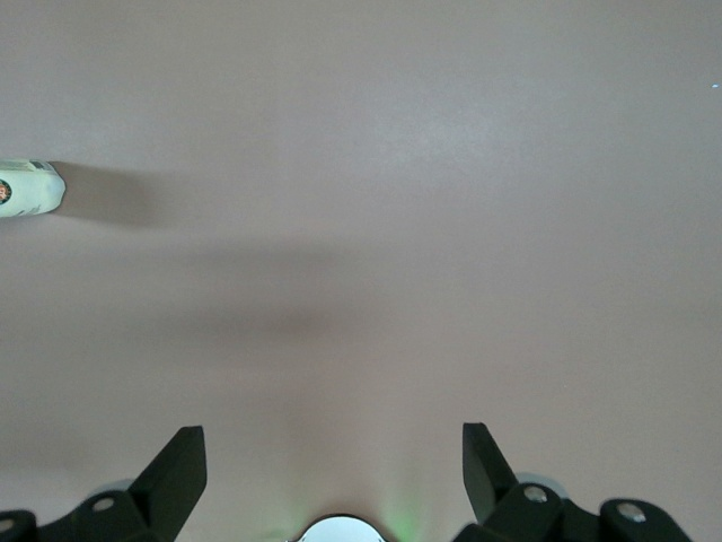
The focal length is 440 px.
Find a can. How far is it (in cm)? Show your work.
Location: (29, 189)
Edge pixels: (33, 159), (33, 215)
Span in the image = 215 − 159 = 56 px
Actual span ≈ 7.2 cm
Depth = focal length × actual span ÷ span in the image = 440 × 7.2 ÷ 56 = 56.6 cm
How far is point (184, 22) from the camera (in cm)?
56.2
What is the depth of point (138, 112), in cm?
58.5
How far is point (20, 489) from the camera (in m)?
0.710
